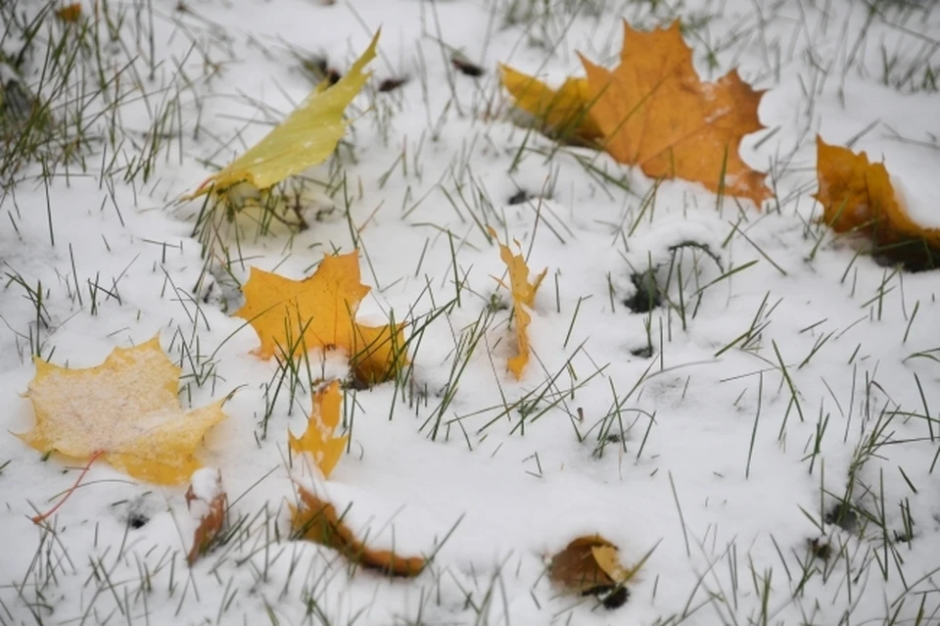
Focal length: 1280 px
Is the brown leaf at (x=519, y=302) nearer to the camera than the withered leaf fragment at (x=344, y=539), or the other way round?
The withered leaf fragment
